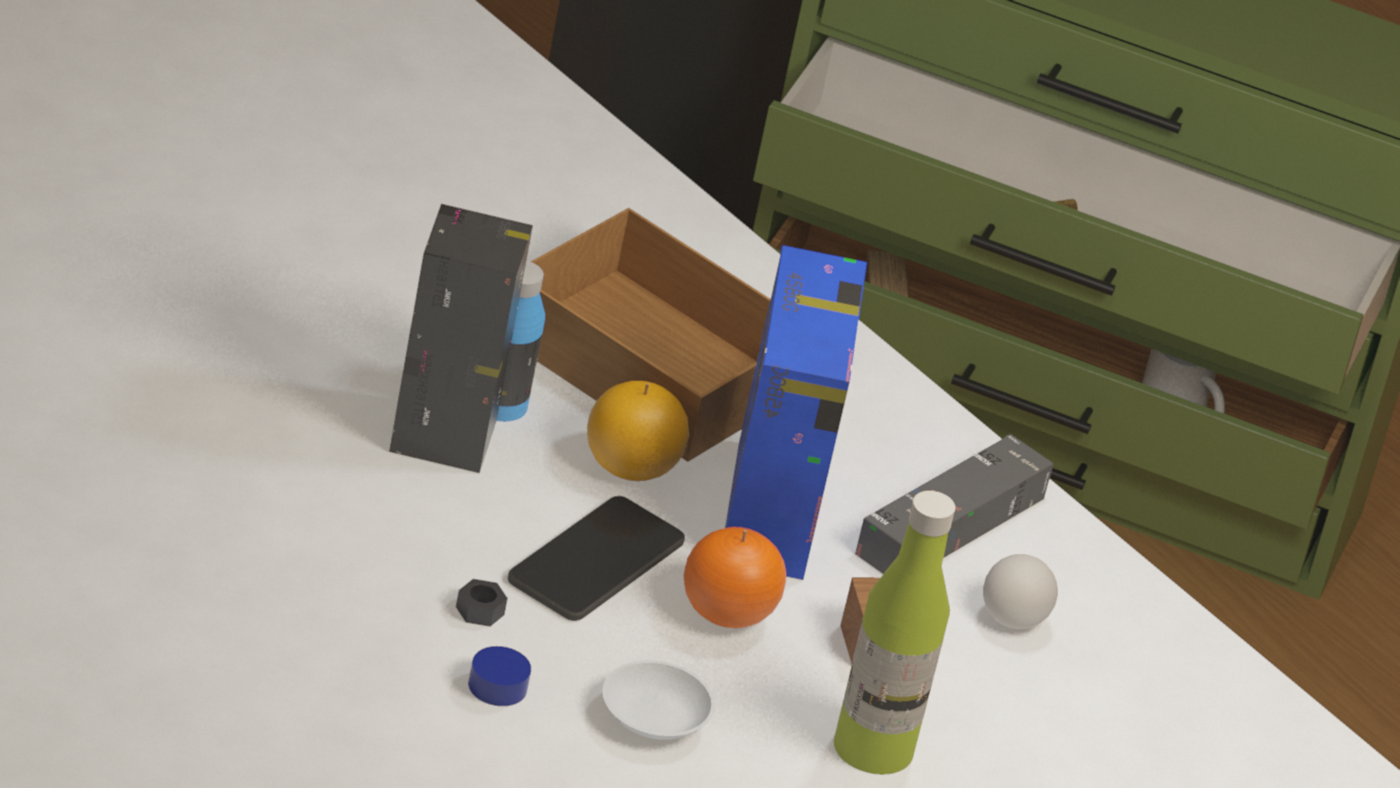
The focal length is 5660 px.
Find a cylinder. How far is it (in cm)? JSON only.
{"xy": [499, 676], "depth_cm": 410.9}
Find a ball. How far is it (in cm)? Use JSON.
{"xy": [1020, 591], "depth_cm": 424.9}
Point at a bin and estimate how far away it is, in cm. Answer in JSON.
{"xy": [652, 322], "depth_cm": 451.0}
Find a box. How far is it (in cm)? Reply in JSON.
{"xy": [975, 495], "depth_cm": 434.6}
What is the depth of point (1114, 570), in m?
4.363
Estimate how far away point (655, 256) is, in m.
4.522
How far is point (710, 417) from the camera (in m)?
4.371
